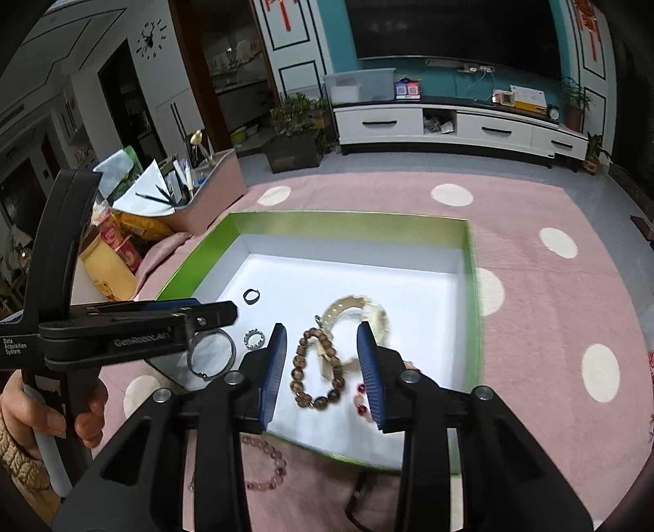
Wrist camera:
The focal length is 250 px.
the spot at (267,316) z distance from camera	10.3 inches
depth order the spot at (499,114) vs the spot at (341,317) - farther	the spot at (499,114)
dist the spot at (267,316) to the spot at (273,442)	5.2 inches
